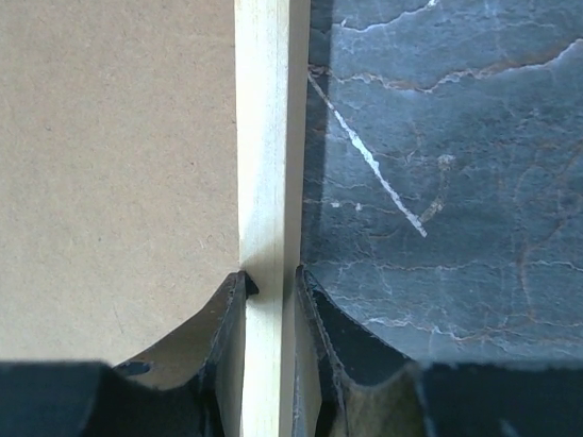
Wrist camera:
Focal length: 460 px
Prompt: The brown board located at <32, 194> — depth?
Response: 19.4 centimetres.

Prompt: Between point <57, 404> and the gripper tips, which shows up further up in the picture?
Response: The gripper tips.

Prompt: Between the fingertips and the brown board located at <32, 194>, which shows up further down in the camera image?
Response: The fingertips.

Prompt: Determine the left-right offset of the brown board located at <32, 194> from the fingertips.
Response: Left: 10.2 centimetres.

